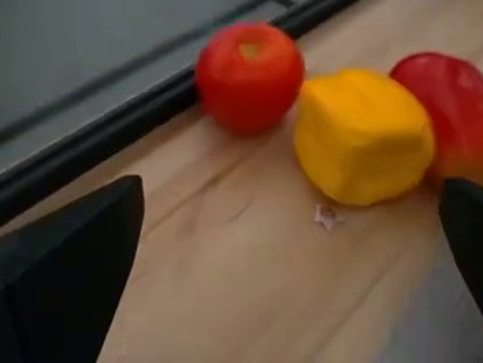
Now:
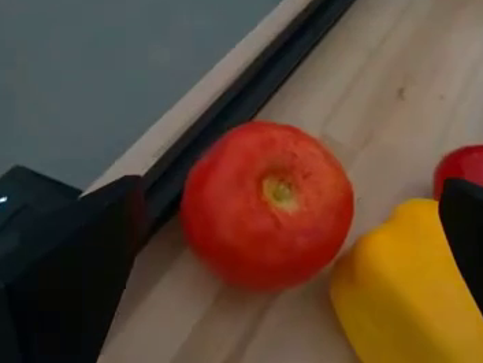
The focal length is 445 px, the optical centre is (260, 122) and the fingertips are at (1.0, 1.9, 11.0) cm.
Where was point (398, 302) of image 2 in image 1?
[320, 107]
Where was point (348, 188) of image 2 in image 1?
[297, 52]
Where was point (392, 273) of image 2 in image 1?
[319, 94]
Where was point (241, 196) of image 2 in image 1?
[226, 53]
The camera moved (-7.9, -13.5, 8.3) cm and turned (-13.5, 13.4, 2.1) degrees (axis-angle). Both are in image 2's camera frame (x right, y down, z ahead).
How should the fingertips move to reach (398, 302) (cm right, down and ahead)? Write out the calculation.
In image 1: (320, 107)
Lens distortion: small
Without the rotation = (320, 107) rotated by (13.5, -13.4, -2.1) degrees = (213, -1)
Shift in y = -1 − 302 = -303 px
Pixels from centre = -1 − 122 = -123 px
Depth = (focal length × move down − pixels from centre × move ahead) / shift = (445 × (-13.5) − (-123) × 8.3) / (-303) = (-6007.5 − (-1020.9)) / (-303) = -4986.6 / (-303) = 16.5 cm
Right of the camera = (x − centre x) × depth / focal length = (398 − 260) × 16.5 / 445 = 5.1 cm
Down from the camera = (y − centre y) × depth / focal length = (302 − 122) × 16.5 / 445 = 6.7 cm
Offset = (right, down, depth) − fingertips = (5.1, 6.7, 16.5) − (1.0, 1.9, 11.0) = (4.1, 4.8, 5.5) cm
Is that point where the fingertips would close? no
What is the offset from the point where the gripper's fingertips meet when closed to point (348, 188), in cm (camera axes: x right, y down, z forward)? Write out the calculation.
In image 1: (297, 52)
Lens distortion: small
Without the rotation = (297, 52) rotated by (13.5, -13.4, -2.1) degrees = (186, -63)
Shift in y = -63 − 188 = -251 px
Pixels from centre = -63 − 122 = -185 px
Depth = (focal length × move down − pixels from centre × move ahead) / shift = (445 × (-13.5) − (-185) × 8.3) / (-251) = (-6007.5 − (-1535.5)) / (-251) = -4472 / (-251) = 17.8 cm
Right of the camera = (x − centre x) × depth / focal length = (348 − 260) × 17.8 / 445 = 3.5 cm
Down from the camera = (y − centre y) × depth / focal length = (188 − 122) × 17.8 / 445 = 2.6 cm
Offset = (right, down, depth) − fingertips = (3.5, 2.6, 17.8) − (1.0, 1.9, 11.0) = (2.5, 0.7, 6.8) cm
Is that point where the fingertips would close? no
